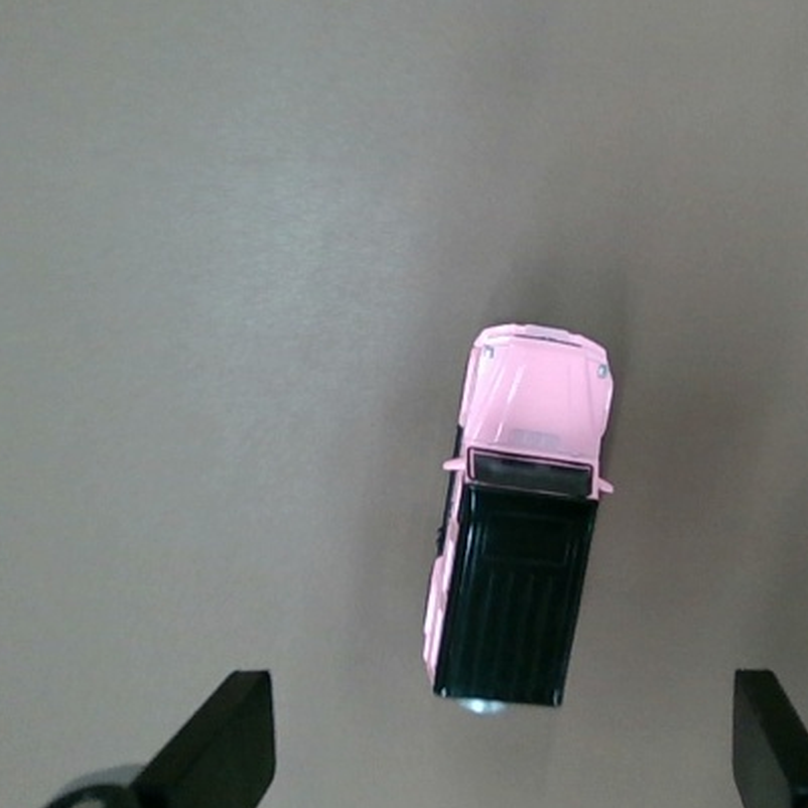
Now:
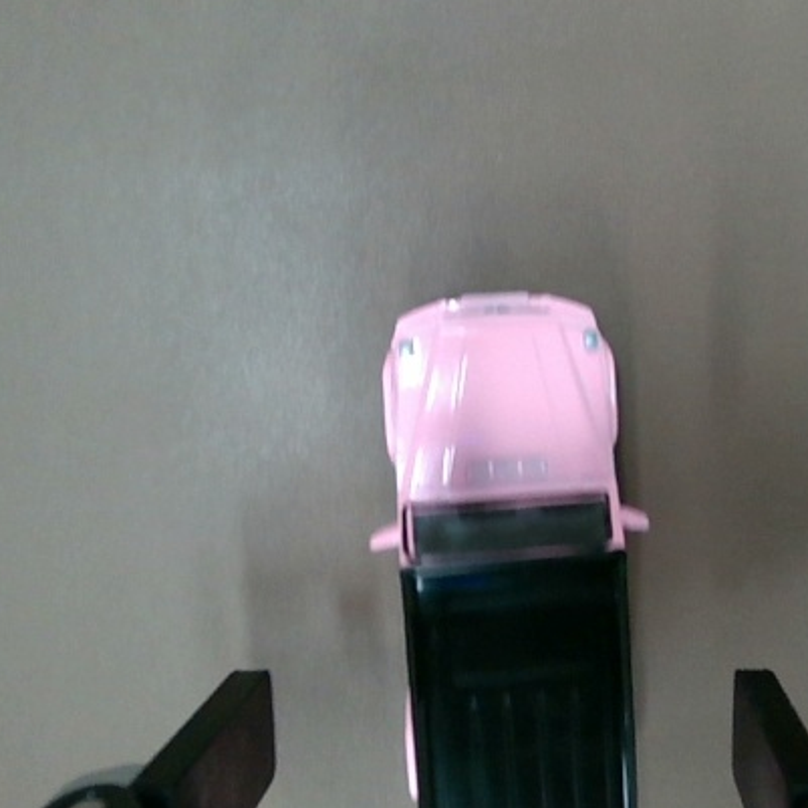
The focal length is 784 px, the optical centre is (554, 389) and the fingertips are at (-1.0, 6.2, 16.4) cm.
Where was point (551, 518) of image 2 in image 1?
[555, 474]
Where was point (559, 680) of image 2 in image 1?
[543, 569]
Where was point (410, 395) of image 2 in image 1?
[484, 381]
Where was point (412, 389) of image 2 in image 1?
[486, 378]
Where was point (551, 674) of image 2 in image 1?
[539, 564]
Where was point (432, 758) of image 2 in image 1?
[458, 599]
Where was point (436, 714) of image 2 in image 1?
[466, 573]
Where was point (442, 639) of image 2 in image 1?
[481, 530]
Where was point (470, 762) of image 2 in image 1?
[480, 606]
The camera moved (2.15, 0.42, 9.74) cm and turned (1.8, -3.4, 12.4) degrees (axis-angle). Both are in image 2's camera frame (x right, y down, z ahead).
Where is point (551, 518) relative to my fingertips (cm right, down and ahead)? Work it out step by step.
Match in image 1: (555, 474)
Lens distortion: small
Corrected for the turn = (555, 474) rotated by (-1.8, 3.4, -12.4) degrees = (622, 492)
Parallax in x = 622 − 551 = 71 px
Pixels from centre = 622 − 554 = 68 px
Depth = (focal length × move right − pixels from centre × move ahead) ÷ parallax = (784 × 2.15 − 68 × 9.74) ÷ 71 = (1685.6 − 662.32) ÷ 71 = 1023.28 ÷ 71 = 14.4 cm
Right of the camera = (x − centre x) × depth ÷ focal length = (551 − 554) × 14.4 ÷ 784 = -0.1 cm
Down from the camera = (y − centre y) × depth ÷ focal length = (518 − 389) × 14.4 ÷ 784 = 2.4 cm
From the fingertips = (right, down, depth) − fingertips = (-0.1, 2.4, 14.4) − (-1.0, 6.2, 16.4) = (0.9, -3.8, -2.0) cm
Would closing now pinch that exact spot? no
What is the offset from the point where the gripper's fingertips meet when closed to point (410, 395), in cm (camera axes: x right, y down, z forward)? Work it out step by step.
Match in image 1: (484, 381)
Lens distortion: small
Corrected for the turn = (484, 381) rotated by (-1.8, 3.4, -12.4) degrees = (533, 416)
Parallax in x = 533 − 410 = 123 px
Pixels from centre = 533 − 554 = -21 px
Depth = (focal length × move right − pixels from centre × move ahead) ÷ parallax = (784 × 2.15 − (-21) × 9.74) ÷ 123 = (1685.6 − (-204.54)) ÷ 123 = 1890.14 ÷ 123 = 15.4 cm
Right of the camera = (x − centre x) × depth ÷ focal length = (410 − 554) × 15.4 ÷ 784 = -2.8 cm
Down from the camera = (y − centre y) × depth ÷ focal length = (395 − 389) × 15.4 ÷ 784 = 0.1 cm
From the fingertips = (right, down, depth) − fingertips = (-2.8, 0.1, 15.4) − (-1.0, 6.2, 16.4) = (-1.8, -6.1, -1.0) cm
Would closing now pinch that exact spot? no
